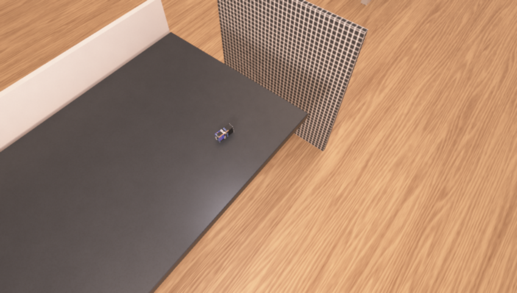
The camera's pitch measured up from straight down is 32 deg.
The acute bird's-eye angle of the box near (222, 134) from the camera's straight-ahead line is 47 deg.
